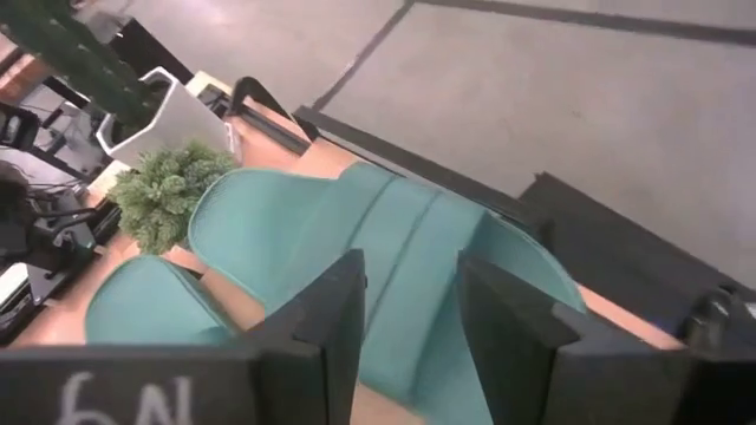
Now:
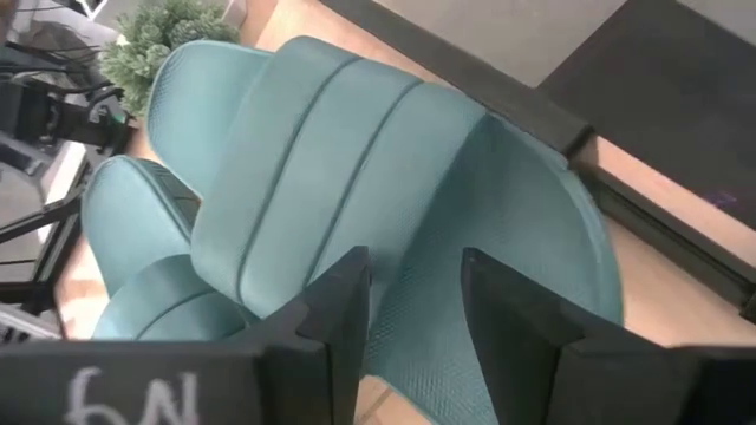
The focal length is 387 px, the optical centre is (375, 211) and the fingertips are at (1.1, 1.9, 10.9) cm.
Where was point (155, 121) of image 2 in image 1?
[198, 227]
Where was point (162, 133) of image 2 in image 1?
[206, 238]
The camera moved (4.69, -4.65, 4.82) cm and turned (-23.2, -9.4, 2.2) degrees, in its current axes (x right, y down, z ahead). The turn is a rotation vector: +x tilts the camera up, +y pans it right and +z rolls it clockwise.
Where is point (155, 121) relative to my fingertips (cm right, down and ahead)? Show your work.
Match in image 1: (198, 227)
Lens distortion: small
With the camera's turn undone = (198, 227) rotated by (23.2, 9.4, -2.2) degrees = (260, 73)
Parallax in x = 260 - 155 = 105 px
Pixels from centre = 260 - 375 = -115 px
Depth = (focal length · move right - pixels from centre · move ahead) / parallax = (387 · 4.69 - (-115) · 4.82) / 105 = (1815.03 - (-554.3)) / 105 = 2369.33 / 105 = 22.6 cm
Right of the camera ≈ -13.0 cm
Down from the camera ≈ -5.4 cm
From the fingertips = (right, down, depth) - fingertips = (-13.0, -5.4, 22.6) - (1.1, 1.9, 10.9) = (-14.1, -7.3, 11.7) cm
If I closed now, would that point be between the fingertips? no
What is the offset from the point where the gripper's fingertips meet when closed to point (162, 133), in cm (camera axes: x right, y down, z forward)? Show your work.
Match in image 1: (206, 238)
Lens distortion: small
With the camera's turn undone = (206, 238) rotated by (23.2, 9.4, -2.2) degrees = (269, 84)
Parallax in x = 269 - 162 = 107 px
Pixels from centre = 269 - 375 = -106 px
Depth = (focal length · move right - pixels from centre · move ahead) / parallax = (387 · 4.69 - (-106) · 4.82) / 107 = (1815.03 - (-510.92)) / 107 = 2325.95 / 107 = 21.7 cm
Right of the camera ≈ -12.1 cm
Down from the camera ≈ -4.4 cm
From the fingertips = (right, down, depth) - fingertips = (-12.1, -4.4, 21.7) - (1.1, 1.9, 10.9) = (-13.2, -6.3, 10.8) cm
If I closed now, would that point be between the fingertips? no
